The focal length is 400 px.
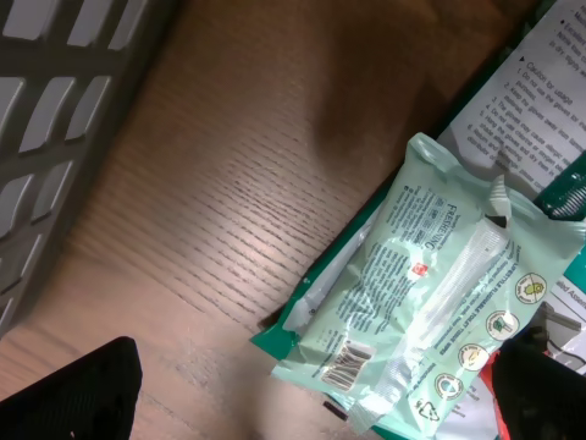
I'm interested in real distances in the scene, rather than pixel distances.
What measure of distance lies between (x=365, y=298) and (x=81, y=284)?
16.3 cm

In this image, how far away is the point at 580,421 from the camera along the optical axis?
0.064 meters

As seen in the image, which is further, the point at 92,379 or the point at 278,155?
the point at 278,155

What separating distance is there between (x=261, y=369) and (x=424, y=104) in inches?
6.47

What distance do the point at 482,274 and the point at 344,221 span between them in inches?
2.65

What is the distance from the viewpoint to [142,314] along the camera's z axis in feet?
0.749

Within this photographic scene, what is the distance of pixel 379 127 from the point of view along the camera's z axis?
0.589 feet

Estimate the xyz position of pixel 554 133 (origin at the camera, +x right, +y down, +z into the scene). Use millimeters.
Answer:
(109, -36, 158)

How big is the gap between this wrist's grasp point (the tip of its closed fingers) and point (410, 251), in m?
0.080

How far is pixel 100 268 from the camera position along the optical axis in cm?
22.4

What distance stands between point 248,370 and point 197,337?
0.114 feet

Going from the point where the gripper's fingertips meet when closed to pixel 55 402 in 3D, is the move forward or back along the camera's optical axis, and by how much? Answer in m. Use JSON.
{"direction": "back", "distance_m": 0.025}

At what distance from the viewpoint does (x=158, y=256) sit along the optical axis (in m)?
0.216

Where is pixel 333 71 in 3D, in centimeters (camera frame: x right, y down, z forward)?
(1.9, -6.6, 17.6)

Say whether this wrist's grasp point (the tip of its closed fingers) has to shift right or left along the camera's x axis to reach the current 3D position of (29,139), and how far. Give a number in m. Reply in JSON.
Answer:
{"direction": "left", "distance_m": 0.083}

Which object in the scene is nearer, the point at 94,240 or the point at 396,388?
the point at 396,388

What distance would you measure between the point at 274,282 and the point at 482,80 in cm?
13.7

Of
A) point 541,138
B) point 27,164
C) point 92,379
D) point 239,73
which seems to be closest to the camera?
point 92,379

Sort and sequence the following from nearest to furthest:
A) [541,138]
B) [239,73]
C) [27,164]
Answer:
1. [27,164]
2. [541,138]
3. [239,73]

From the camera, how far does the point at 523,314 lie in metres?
0.154

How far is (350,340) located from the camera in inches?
6.85

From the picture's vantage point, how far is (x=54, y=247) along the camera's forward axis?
0.218m

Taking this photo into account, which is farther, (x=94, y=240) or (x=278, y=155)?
(x=94, y=240)

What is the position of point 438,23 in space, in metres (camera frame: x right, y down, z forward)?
(0.062, -0.083, 0.164)

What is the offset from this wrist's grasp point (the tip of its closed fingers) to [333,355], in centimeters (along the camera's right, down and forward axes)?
(1.4, 2.7, 8.2)

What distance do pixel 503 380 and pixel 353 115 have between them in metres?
0.126

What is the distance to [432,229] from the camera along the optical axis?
154 mm
